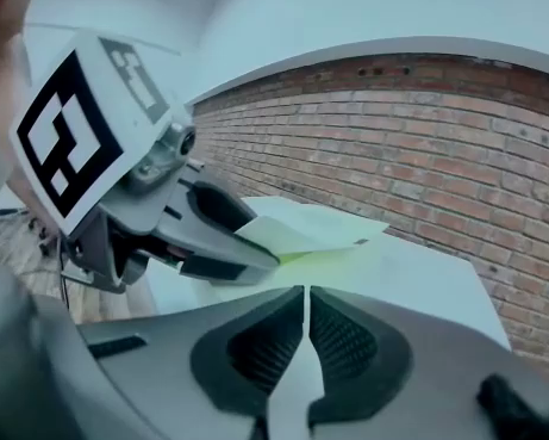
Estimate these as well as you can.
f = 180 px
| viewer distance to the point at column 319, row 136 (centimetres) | 78.1 |
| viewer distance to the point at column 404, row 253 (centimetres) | 41.3 |
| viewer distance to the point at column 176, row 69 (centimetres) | 188.9 |
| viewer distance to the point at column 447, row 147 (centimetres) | 40.0 |
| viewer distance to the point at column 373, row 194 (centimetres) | 62.9 |
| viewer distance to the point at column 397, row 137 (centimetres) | 52.4 |
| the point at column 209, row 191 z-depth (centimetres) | 16.2 |
